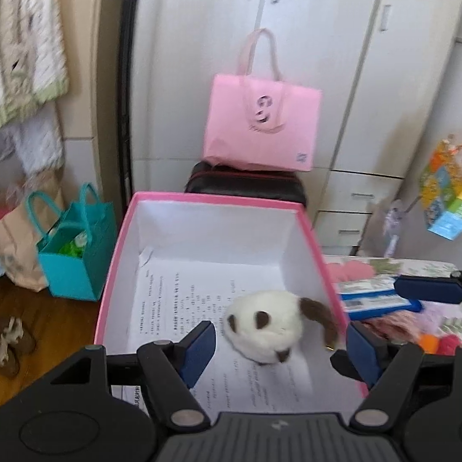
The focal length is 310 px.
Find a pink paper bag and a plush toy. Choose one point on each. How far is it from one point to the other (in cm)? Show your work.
Pink paper bag: at (261, 124), depth ≈ 82.8 cm
Plush toy: at (263, 323), depth ≈ 29.0 cm
Offset in the image plane ≈ 43.4 cm
Depth offset = 82.8 - 29.0 = 53.8 cm
Total distance = √(offset in the image plane² + depth offset²) = √(43.4² + 53.8²) = 69.1 cm
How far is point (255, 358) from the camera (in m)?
0.308
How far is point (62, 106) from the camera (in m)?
0.806
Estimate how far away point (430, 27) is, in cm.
77.6
